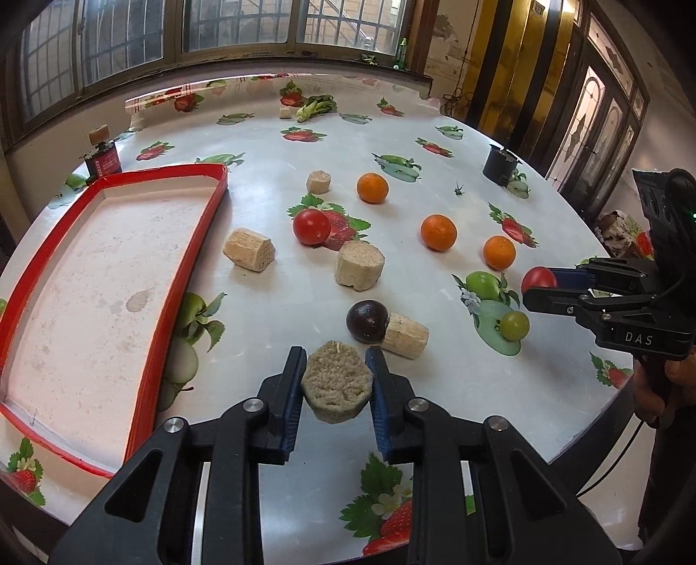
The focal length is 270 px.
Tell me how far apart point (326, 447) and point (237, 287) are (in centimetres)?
12.8

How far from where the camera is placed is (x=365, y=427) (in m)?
0.140

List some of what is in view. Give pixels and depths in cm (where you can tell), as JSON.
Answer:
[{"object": "small green fruit", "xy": [514, 325], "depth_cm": 17.9}, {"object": "dark plum", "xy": [366, 320], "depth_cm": 16.4}, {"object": "black cup", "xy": [500, 165], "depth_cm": 38.4}, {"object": "red-rimmed tray", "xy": [174, 278]}, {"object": "red jar", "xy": [102, 159]}]

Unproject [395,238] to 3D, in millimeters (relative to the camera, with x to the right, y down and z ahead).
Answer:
(59, -45, 253)

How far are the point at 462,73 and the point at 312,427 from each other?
1.788 meters

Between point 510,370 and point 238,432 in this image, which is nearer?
point 238,432

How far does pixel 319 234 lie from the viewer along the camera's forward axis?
0.218 meters

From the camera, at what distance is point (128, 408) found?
0.388 feet

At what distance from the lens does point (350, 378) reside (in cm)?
9.4

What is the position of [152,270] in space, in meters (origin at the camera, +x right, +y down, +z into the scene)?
(-0.153, -0.013, 0.189)

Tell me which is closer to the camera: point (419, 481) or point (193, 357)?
point (419, 481)

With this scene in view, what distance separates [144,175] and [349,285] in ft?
0.918

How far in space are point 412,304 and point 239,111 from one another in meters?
0.583

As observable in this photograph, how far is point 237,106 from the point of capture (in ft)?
1.672

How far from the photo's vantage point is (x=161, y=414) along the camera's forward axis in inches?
4.87

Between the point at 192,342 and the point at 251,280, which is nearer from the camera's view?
the point at 192,342

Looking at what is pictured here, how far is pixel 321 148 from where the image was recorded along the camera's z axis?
373 millimetres

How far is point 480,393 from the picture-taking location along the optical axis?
0.519ft
